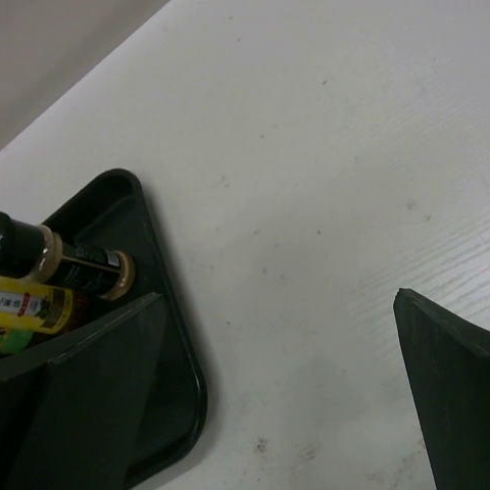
Measure the sideways offset of the small dark bottle from the jaws. Use cm.
=> Left by 16.6 centimeters
How far to go forward till I'm level with the small dark bottle in cm?
=> About 7.4 centimeters
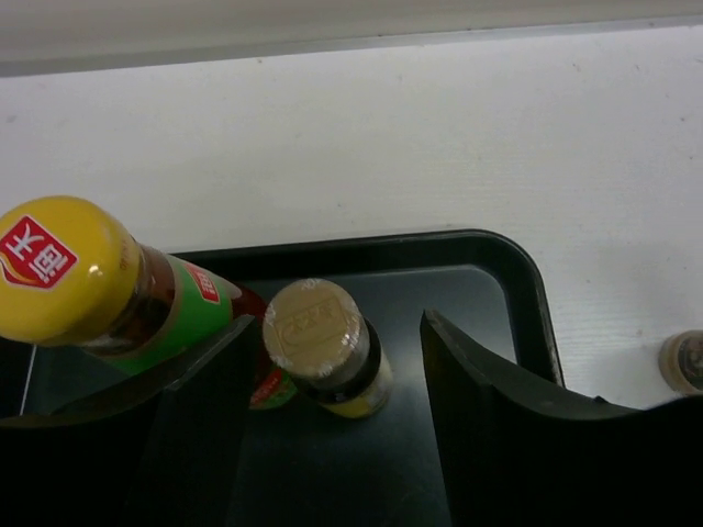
Measure the sideways offset of the tray @ 315,467 from the jaws. Use cm.
=> Left by 1.7 centimeters
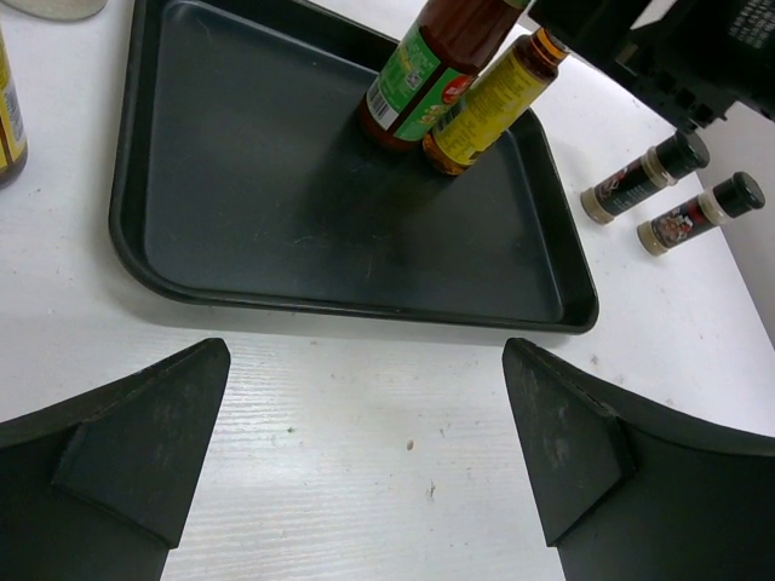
Measure the sideways offset of the slim bottle @ 455,36 from the jaws. Use cm.
=> Right by 5.0 centimeters
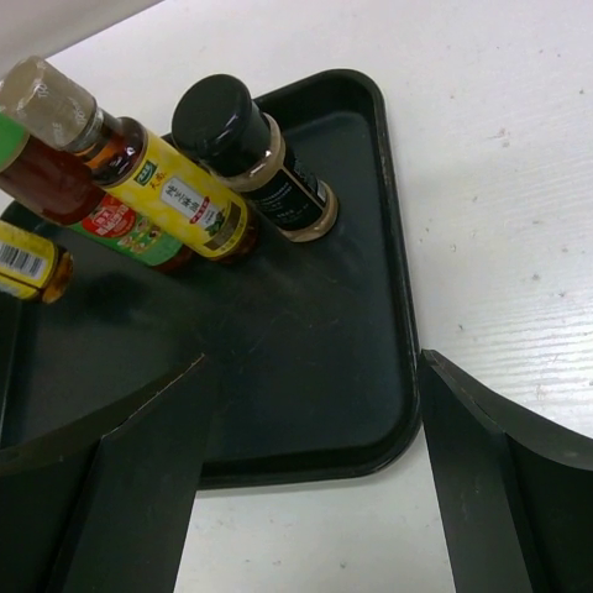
Measure the sideways offset of the slim dark yellow-labelled bottle @ 134,163 from the jaws. Use cm.
=> Left by 8.8 centimeters
